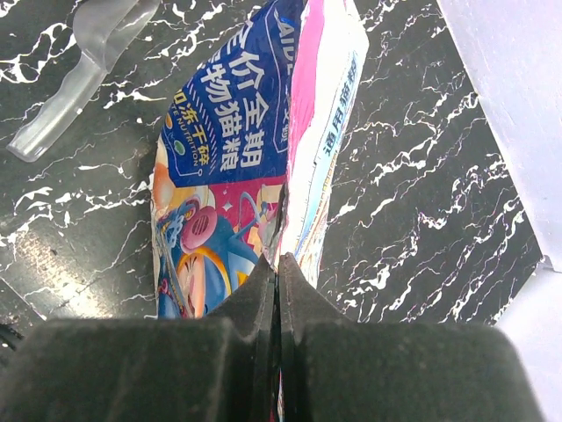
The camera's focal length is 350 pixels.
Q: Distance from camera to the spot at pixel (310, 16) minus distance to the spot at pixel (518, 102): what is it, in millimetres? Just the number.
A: -416
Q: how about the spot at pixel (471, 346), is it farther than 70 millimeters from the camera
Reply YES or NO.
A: NO
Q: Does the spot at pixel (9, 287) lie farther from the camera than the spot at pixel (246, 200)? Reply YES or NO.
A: YES
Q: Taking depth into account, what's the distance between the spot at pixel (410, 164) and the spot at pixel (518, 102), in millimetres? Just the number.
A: 221
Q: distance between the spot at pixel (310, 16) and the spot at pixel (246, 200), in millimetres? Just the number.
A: 95
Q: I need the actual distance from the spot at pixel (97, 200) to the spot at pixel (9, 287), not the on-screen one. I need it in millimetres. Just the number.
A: 115
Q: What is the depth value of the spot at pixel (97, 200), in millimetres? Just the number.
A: 358
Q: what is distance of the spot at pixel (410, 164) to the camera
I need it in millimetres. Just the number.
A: 543
